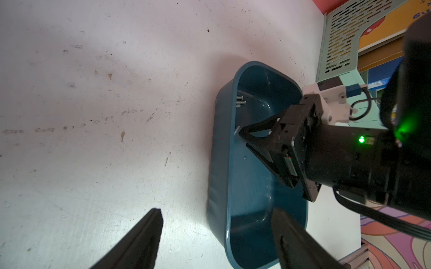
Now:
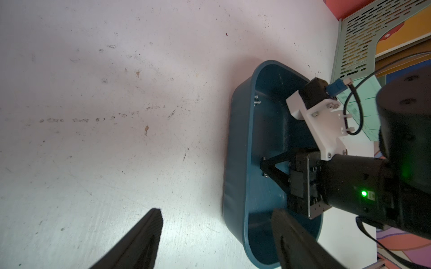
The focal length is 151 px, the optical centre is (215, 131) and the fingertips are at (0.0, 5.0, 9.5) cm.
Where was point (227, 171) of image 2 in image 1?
[211, 174]
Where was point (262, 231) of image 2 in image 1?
[250, 233]
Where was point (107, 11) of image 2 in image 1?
[71, 7]
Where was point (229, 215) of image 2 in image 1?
[212, 220]
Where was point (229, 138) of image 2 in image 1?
[213, 140]
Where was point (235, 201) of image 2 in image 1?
[218, 206]
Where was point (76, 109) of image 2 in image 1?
[38, 118]
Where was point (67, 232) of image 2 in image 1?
[35, 252]
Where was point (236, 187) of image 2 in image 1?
[218, 191]
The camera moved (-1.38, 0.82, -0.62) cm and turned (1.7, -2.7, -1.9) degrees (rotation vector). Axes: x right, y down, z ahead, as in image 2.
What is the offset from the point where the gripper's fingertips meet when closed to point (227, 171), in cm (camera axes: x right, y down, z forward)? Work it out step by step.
Match in image 1: (211, 174)
Lens distortion: small
Corrected for the turn = (211, 174) rotated by (-1.7, 2.7, 1.9) degrees = (217, 179)
Shift in x = 217 - 227 = -10 px
Pixels from centre = 217 - 215 = 2 px
Depth = (focal length * move right - pixels from centre * move ahead) / shift = (151 * (-1.38) - 2 * (-0.62)) / (-10) = (-208.38 - (-1.24)) / (-10) = -207.14 / (-10) = 20.7 cm
Right of the camera ≈ 1.6 cm
Down from the camera ≈ 5.1 cm
Offset = (right, down, depth) - fingertips = (1.6, 5.1, 20.7) - (0.0, 5.0, 9.5) = (1.6, 0.1, 11.2) cm
If I closed now, would that point be between the fingertips? no
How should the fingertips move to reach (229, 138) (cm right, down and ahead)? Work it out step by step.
Match in image 1: (213, 140)
Lens distortion: small
Corrected for the turn = (213, 140) rotated by (-1.7, 2.7, 1.9) degrees = (220, 145)
Shift in x = 220 - 229 = -9 px, too small to triangulate
Depth by eye ≈ 22.6 cm
Right of the camera ≈ 2.0 cm
Down from the camera ≈ 0.9 cm
Offset = (right, down, depth) - fingertips = (2.0, 0.9, 22.6) - (0.0, 5.0, 9.5) = (2.0, -4.1, 13.1) cm
If I closed now, would that point be between the fingertips? no
